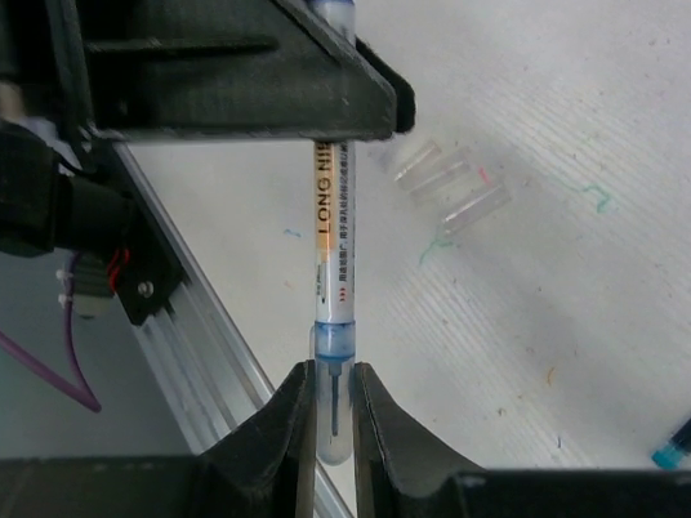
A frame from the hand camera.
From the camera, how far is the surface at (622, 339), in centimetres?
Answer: Somewhere near 24.1 cm.
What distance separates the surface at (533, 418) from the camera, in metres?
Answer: Looks like 0.256 m.
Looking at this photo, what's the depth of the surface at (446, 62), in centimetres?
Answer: About 31.7 cm.
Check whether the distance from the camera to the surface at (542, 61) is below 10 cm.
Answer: No.
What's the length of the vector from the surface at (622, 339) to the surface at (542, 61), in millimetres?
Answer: Approximately 155 mm.
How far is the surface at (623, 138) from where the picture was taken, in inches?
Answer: Its depth is about 10.1 in.
